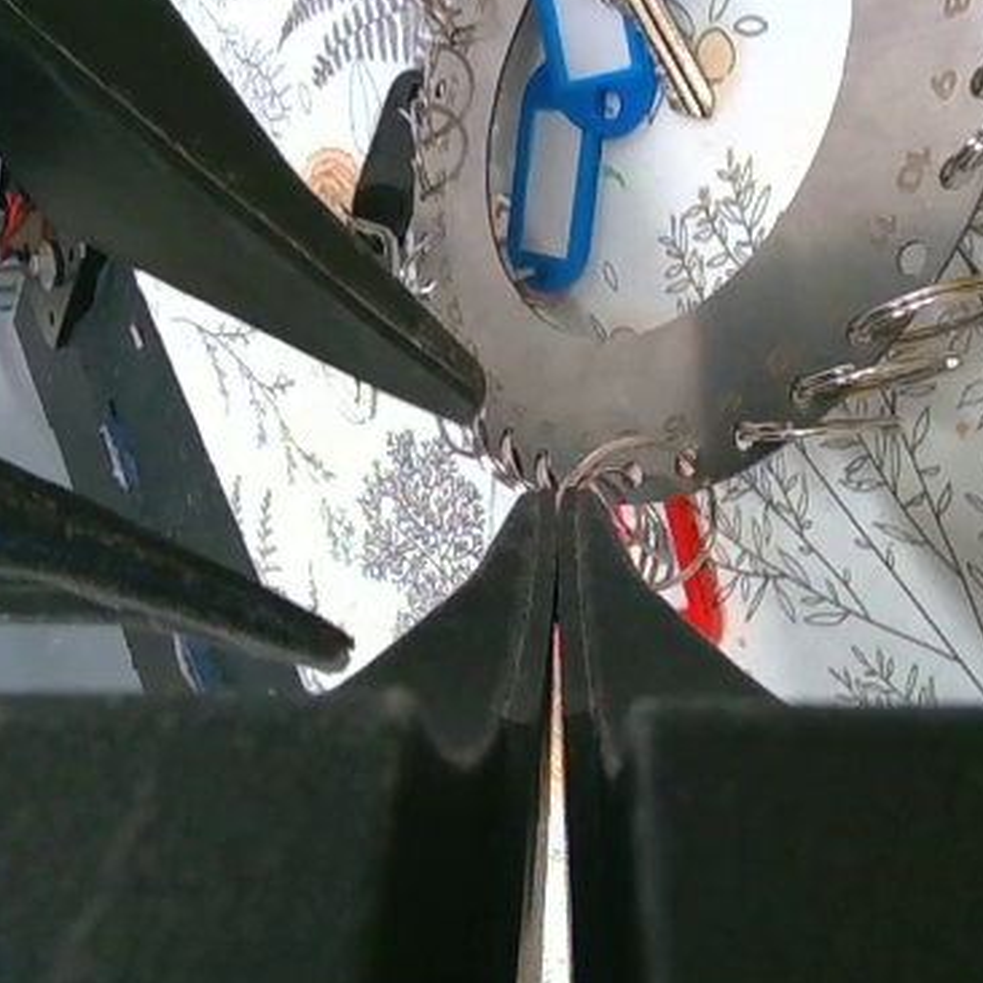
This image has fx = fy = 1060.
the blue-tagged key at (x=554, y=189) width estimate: 1.8 centimetres.
